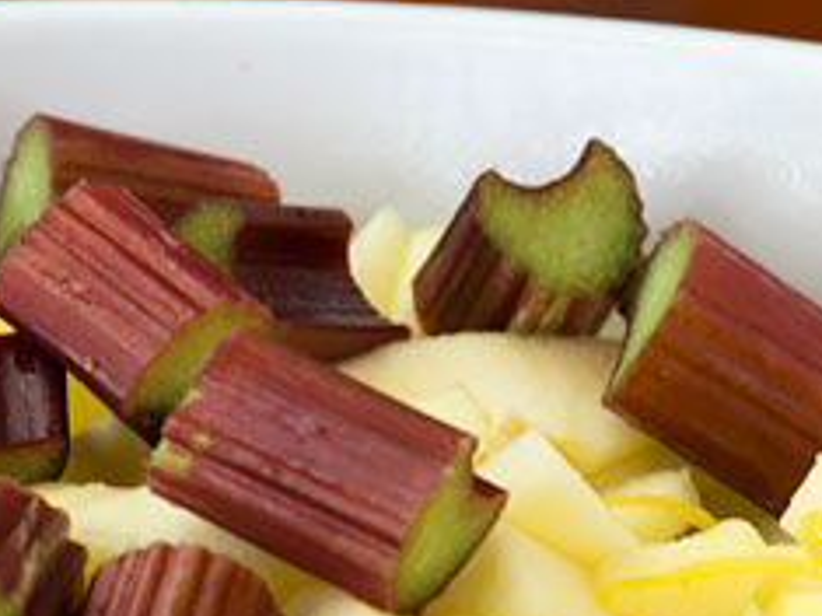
Q: Not the pixel distance, the real one: how far is the red rhubarb chunk at (327, 474) from the point at (376, 600) (millimeters)?
A: The straight-line distance between the red rhubarb chunk at (327, 474) and the point at (376, 600) is 15 mm.
Q: Estimate the distance between the camera and the point at (376, 600). Give it in millimeters.
A: In camera coordinates, the point at (376, 600) has a depth of 569 mm.
Q: For this image, determine the depth of the red rhubarb chunk at (327, 474). Give it in millimeters.
A: From where the picture was taken, the red rhubarb chunk at (327, 474) is about 572 mm away.
Q: Give me the range from the camera to the point at (599, 85). Give it in millimeters.
A: The camera's distance to the point at (599, 85) comes out to 704 mm.
Q: Depth estimate for the point at (302, 141), please. Give it in millimeters.
A: Relative to the camera, the point at (302, 141) sits at a depth of 724 mm.
